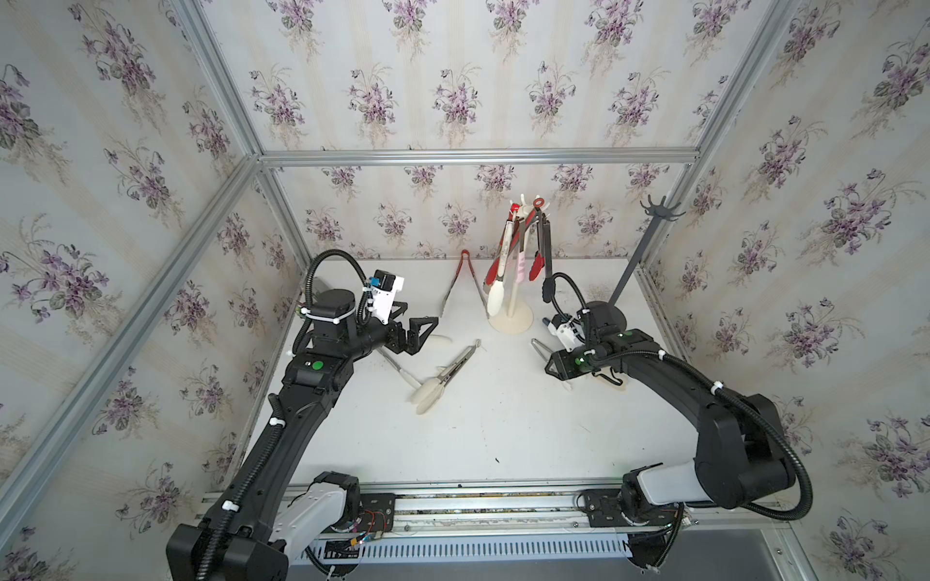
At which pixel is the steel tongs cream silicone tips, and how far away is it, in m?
(427, 394), 0.881 m
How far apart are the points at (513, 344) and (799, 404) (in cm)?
62.8
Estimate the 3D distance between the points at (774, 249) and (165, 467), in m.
1.33
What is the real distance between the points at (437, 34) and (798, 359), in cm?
103.3
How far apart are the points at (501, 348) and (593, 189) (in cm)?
56.5
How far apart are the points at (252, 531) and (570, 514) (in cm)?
62.4
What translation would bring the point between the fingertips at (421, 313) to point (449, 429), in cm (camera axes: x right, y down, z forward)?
5.1, 29.2, 13.2
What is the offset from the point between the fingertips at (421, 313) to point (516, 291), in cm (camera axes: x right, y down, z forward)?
23.1, -4.5, 24.9
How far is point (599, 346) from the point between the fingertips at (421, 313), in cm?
35.2
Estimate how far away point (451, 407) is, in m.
0.90
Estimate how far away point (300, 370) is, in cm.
51.9
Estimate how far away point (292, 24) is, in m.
0.76
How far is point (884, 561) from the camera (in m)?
0.58
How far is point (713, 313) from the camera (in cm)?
95.4
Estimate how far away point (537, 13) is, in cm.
76.6
